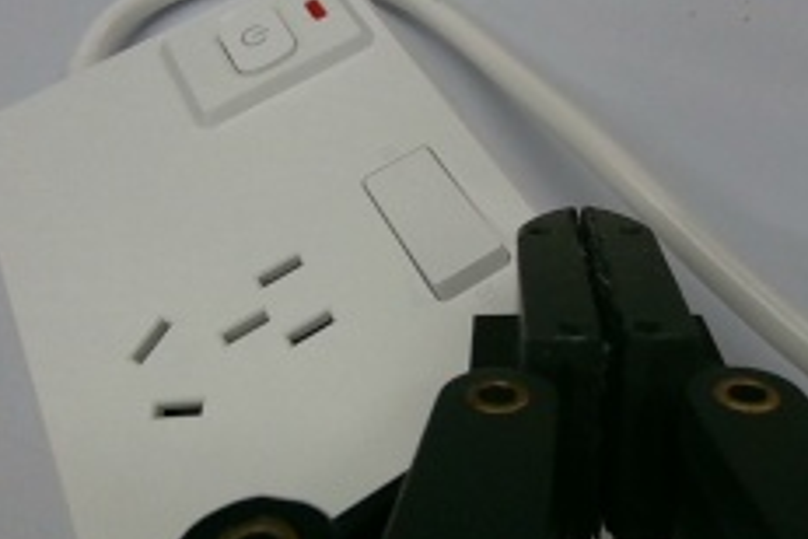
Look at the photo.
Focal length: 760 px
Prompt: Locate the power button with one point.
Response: 250,36

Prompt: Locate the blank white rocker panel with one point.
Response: 431,222

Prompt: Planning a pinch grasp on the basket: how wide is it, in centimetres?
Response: No basket in view.

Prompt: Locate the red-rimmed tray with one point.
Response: Red-rimmed tray not visible.

